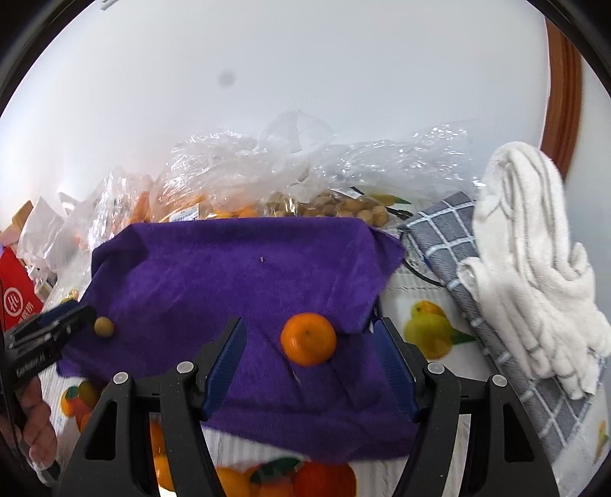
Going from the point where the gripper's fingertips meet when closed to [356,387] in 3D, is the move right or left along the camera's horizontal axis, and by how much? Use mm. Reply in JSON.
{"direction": "right", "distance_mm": 32}

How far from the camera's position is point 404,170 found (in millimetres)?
223

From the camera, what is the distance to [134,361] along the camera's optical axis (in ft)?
0.543

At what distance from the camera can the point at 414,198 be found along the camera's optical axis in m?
0.280

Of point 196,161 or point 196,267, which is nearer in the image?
point 196,267

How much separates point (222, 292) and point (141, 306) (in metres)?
0.104

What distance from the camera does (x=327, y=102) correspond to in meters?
0.273

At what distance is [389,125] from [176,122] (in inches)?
13.01

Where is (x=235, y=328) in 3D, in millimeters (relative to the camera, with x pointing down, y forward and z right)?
(31, 98, -33)

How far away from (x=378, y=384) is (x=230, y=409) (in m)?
0.104

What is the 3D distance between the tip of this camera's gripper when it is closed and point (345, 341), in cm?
6.4

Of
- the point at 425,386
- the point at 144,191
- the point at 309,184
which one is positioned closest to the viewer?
the point at 425,386

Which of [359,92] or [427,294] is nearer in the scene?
[427,294]

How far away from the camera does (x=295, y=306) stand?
21.3 centimetres

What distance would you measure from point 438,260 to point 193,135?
1.165 ft

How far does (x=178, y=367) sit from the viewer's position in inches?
2.69

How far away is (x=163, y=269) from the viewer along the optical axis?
25.4cm

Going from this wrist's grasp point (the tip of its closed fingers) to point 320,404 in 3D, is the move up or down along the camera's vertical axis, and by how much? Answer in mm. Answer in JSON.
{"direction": "down", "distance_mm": 67}

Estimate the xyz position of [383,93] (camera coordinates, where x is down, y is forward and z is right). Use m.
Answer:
(-0.232, 0.255, 0.101)

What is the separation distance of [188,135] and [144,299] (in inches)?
10.20

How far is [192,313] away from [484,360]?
0.928ft

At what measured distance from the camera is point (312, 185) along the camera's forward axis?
27.3 centimetres

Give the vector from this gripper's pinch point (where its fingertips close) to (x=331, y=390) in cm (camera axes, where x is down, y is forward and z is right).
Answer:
(5.9, 2.6, 1.5)

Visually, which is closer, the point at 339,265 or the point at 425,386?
the point at 425,386

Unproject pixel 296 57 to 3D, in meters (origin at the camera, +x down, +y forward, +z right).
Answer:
(-0.270, 0.228, -0.019)

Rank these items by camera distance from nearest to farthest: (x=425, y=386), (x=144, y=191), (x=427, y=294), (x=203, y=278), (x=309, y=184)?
1. (x=425, y=386)
2. (x=427, y=294)
3. (x=203, y=278)
4. (x=309, y=184)
5. (x=144, y=191)

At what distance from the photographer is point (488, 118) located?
246 millimetres
